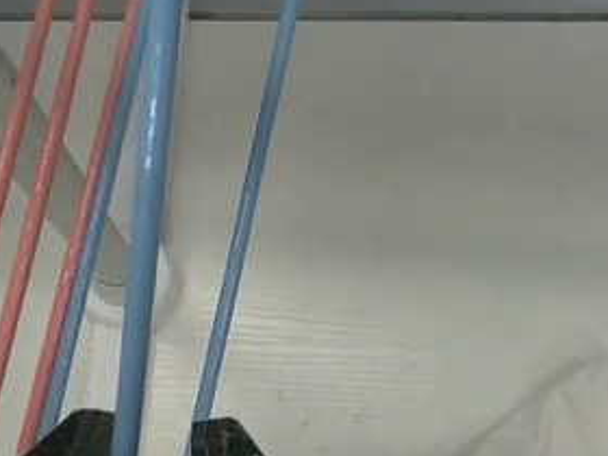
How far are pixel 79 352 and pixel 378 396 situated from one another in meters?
0.174

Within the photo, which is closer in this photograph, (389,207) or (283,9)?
(389,207)

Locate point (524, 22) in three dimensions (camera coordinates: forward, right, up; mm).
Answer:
(553, 130, 122)

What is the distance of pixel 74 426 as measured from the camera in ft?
0.412

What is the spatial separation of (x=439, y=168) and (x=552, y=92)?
0.262ft

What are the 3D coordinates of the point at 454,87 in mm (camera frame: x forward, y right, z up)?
(540, 88, 82)

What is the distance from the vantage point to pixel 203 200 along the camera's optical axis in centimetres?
52.3

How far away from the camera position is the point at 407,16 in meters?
0.563

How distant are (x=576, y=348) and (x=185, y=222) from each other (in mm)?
233

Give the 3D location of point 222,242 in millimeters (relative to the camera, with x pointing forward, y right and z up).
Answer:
(513, -50, -9)

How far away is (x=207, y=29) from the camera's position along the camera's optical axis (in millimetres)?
564

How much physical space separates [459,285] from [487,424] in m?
0.080

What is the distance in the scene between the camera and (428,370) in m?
0.482

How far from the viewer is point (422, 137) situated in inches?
20.85

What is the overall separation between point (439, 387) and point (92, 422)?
370 millimetres

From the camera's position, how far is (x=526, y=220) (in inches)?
20.03

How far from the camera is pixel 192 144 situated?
1.759 ft

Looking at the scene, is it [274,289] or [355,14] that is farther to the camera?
[355,14]

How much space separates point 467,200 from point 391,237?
0.159ft

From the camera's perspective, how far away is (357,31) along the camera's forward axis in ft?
1.829
